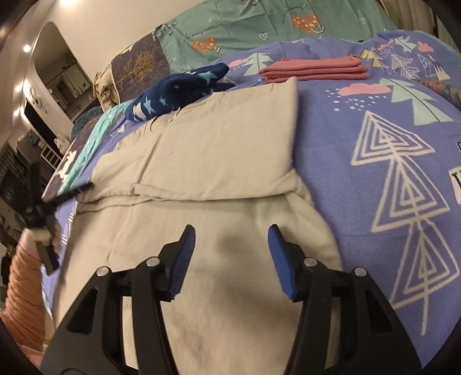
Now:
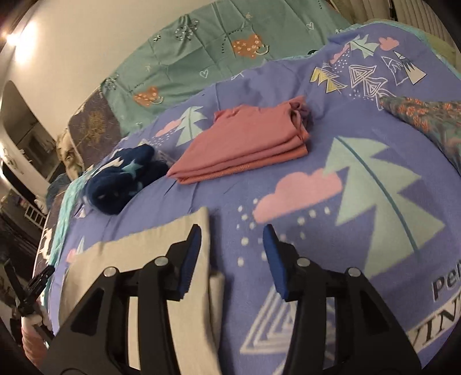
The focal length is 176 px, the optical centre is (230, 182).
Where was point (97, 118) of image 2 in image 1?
[145, 58]
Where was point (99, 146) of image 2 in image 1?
[142, 84]
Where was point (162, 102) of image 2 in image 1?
[219, 52]
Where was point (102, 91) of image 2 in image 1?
[156, 35]
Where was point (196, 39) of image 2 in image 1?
[260, 6]
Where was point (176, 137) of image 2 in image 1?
[244, 70]
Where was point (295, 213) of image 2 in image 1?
[365, 94]
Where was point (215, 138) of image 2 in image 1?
[298, 61]
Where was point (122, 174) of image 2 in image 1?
[198, 77]
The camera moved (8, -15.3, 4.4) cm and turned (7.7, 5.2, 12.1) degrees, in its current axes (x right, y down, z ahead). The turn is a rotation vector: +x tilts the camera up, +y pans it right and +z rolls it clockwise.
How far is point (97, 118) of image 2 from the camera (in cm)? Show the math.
Same point in image 1: (145, 58)
Lens distortion: too large to triangulate
Depth ≈ 89.3 cm
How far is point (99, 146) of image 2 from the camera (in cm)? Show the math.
Same point in image 1: (142, 84)
Lens distortion: too large to triangulate
Depth ≈ 96.1 cm
